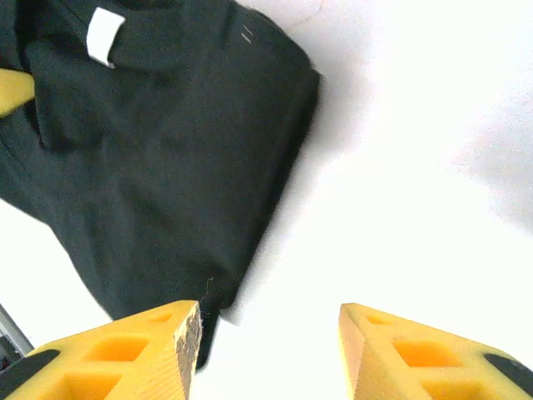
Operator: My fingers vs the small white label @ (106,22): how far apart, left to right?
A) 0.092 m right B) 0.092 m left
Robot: B
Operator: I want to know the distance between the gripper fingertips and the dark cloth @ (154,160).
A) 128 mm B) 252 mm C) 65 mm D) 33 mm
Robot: A
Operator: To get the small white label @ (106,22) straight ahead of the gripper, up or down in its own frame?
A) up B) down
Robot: A
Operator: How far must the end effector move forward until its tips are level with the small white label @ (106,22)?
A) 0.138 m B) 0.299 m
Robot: A
